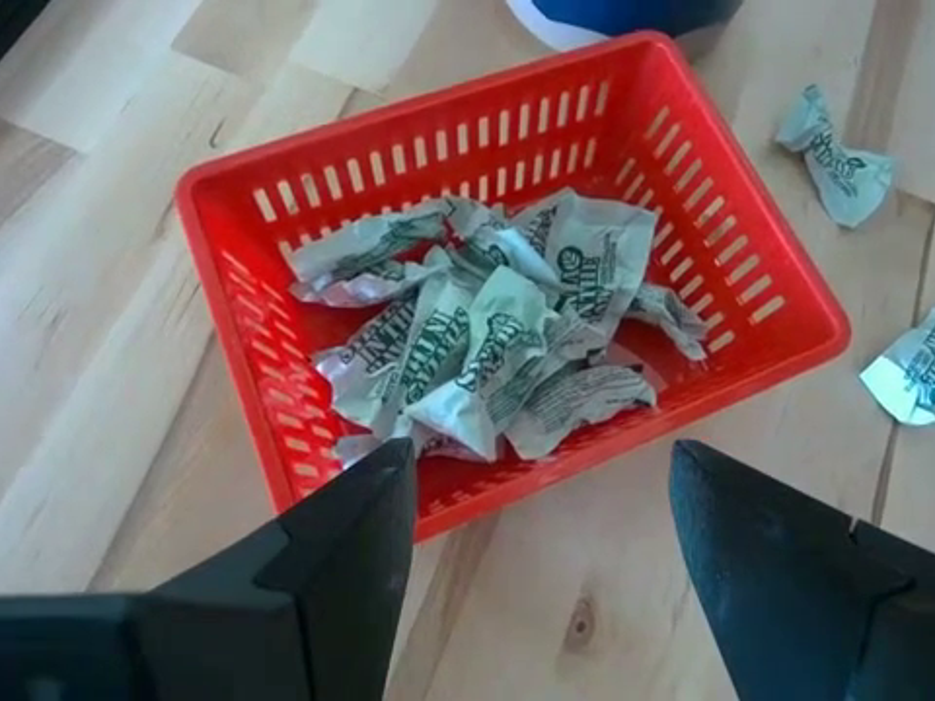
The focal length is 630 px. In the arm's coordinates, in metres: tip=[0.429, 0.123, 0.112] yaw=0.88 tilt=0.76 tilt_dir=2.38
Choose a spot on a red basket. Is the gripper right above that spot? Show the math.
Red basket: at (250, 320)
Going straight down, the gripper lands at: (519, 508)
Gap right in the picture: about -0.071 m
Gap up in the picture: about 0.049 m
Picture right, in the arm's axes = (cos(yaw), sin(yaw)) = (cos(0.88), sin(0.88)) = (0.637, 0.771)
Picture up, in the arm's axes = (-sin(yaw), cos(yaw)) = (-0.771, 0.637)
Move = gap right * picture right + gap up * picture up = -0.071 * (0.637, 0.771) + 0.049 * (-0.771, 0.637) = (-0.083, -0.024) m
New position = tip + move = (0.429, 0.123) + (-0.083, -0.024) = (0.346, 0.099) m
Length of the move = sqrt((-0.083)^2 + (-0.024)^2) = 0.086 m
Lined up (within 0.02 m)? 0.086 >= 0.02, so no
